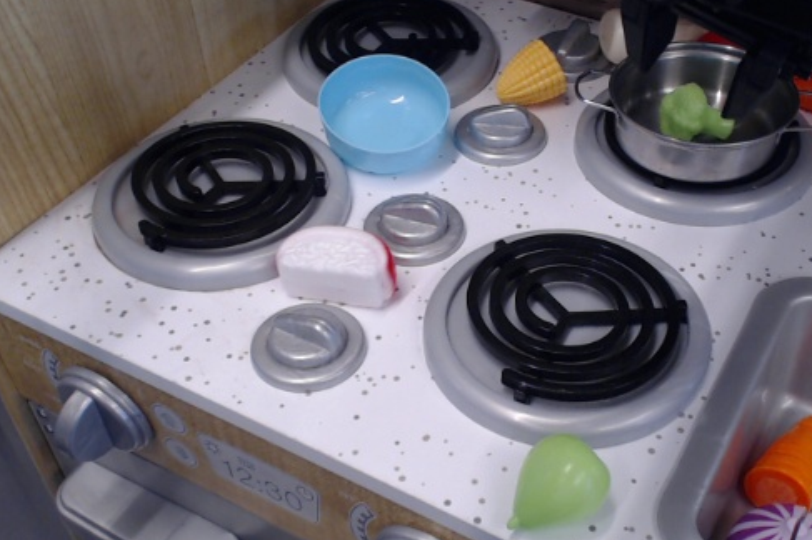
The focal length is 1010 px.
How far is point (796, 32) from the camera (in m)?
0.410
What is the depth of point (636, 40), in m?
0.470
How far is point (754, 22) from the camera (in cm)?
43.5
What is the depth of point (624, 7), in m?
0.455
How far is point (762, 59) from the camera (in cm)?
42.5
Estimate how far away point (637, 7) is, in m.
0.449
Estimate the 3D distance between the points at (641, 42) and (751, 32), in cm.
5.5
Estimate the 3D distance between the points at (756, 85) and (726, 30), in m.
0.027
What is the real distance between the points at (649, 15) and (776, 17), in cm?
6.2
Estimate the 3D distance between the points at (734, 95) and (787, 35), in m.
0.041
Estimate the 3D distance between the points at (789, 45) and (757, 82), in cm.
2.0
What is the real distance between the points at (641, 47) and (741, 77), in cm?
5.4
